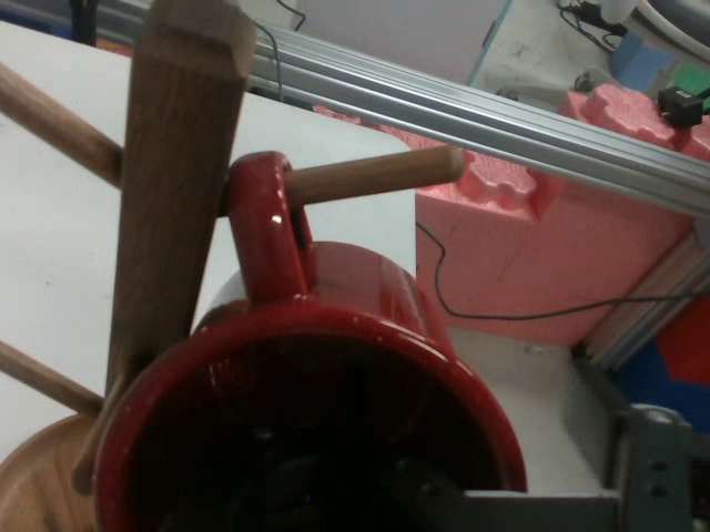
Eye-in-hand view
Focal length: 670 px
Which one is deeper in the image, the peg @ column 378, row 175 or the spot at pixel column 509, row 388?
Of the spot at pixel column 509, row 388 and the peg @ column 378, row 175, the one farther from the camera is the spot at pixel column 509, row 388.
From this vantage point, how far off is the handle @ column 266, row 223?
The handle @ column 266, row 223 lies at roughly 15.4 centimeters from the camera.
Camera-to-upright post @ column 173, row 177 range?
The upright post @ column 173, row 177 appears at a camera distance of 14.8 centimeters.
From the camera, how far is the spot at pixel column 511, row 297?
The camera depth at the spot at pixel column 511, row 297 is 126.7 centimeters.
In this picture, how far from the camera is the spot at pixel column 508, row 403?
The z-distance from the camera to the spot at pixel column 508, row 403 is 127.0 centimeters.
